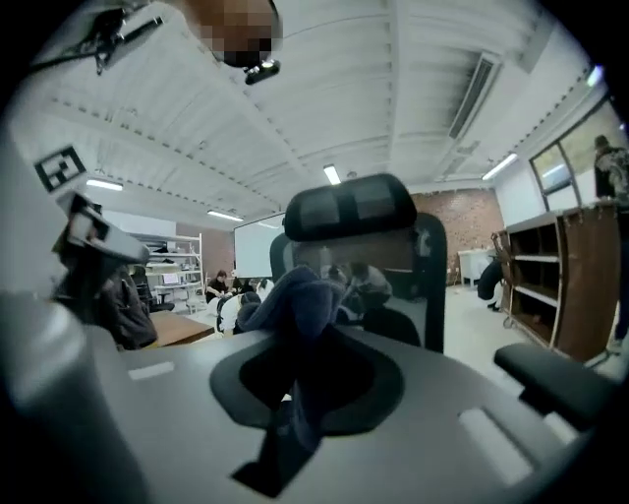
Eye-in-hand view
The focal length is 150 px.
pixel (369,354)/the dark blue cloth at pixel (293,300) farther from lens:
the dark blue cloth at pixel (293,300)
pixel (308,307) depth:
8.6 cm
pixel (298,320) depth value:
8.8 cm
pixel (285,285) range from camera:
8.9 cm
lens-to-pixel (313,315) distance:
8.5 cm
pixel (314,327) camera distance:
8.5 cm
depth of pixel (297,318):
8.8 cm
real distance the dark blue cloth at pixel (293,300) to pixel (314,327):
2.1 cm
